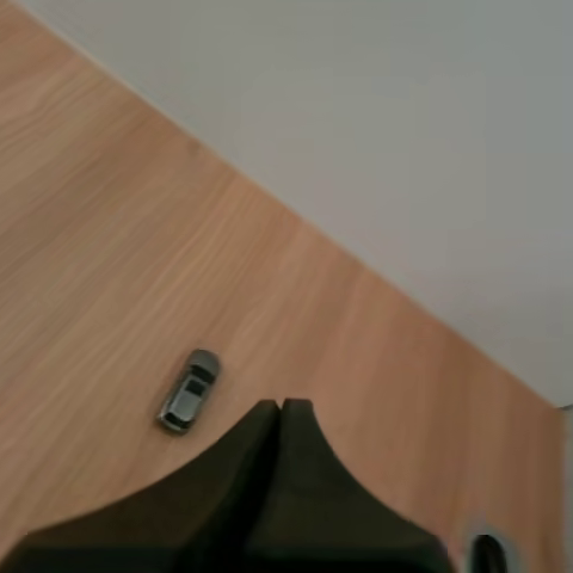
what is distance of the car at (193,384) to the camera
341 mm
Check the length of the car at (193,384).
65 mm
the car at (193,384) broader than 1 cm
yes
